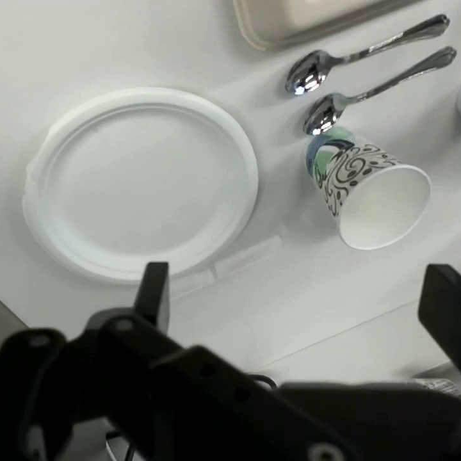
Prompt: Is the patterned cup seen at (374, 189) broader than 40 mm?
Options: No | Yes
Response: Yes

Prompt: Getting the patterned cup to the white plate seen at (143, 178) means moving it which way on screen, right or left?
Options: left | right
Response: left

